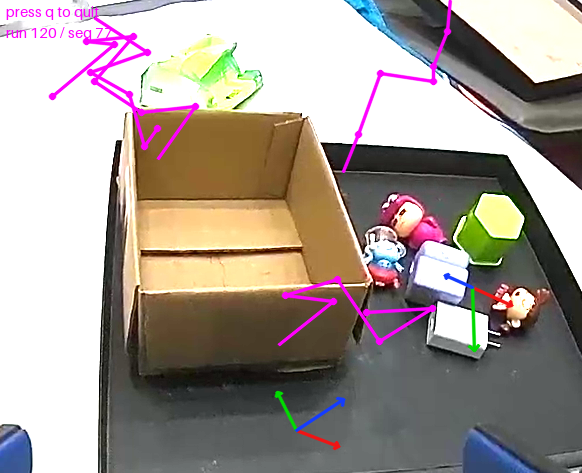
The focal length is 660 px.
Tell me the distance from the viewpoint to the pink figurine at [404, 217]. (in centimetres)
57.0 cm
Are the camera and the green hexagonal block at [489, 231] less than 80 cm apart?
yep
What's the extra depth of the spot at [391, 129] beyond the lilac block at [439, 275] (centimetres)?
22.8 cm
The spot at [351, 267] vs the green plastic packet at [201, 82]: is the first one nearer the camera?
yep
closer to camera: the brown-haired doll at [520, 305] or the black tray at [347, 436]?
the black tray
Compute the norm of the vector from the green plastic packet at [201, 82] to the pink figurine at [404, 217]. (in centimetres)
26.0 cm
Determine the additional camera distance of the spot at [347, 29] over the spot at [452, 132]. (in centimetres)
15.6 cm
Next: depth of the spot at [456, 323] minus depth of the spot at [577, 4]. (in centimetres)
-63.3 cm
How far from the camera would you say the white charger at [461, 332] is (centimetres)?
49.5 cm
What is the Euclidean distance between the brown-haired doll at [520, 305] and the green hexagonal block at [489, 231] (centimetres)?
7.1 cm
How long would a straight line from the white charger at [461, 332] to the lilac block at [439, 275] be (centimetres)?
4.8 cm
